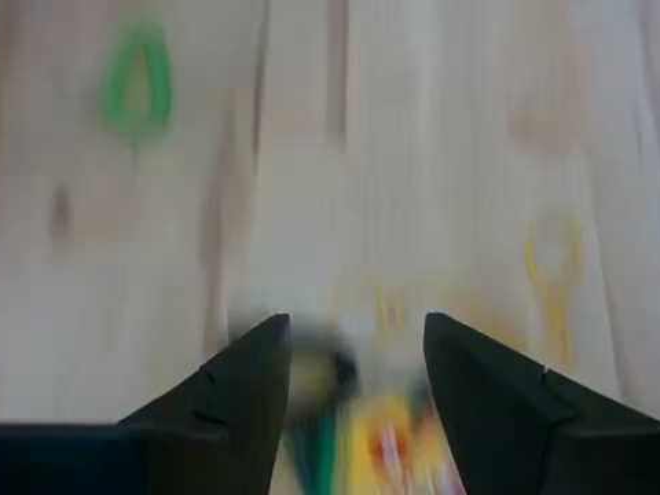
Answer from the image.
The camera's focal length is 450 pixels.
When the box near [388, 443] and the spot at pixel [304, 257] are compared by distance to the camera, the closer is the box near [388, 443].
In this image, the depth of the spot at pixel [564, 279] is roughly 21.8 centimeters.
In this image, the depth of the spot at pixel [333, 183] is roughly 21.5 centimeters.
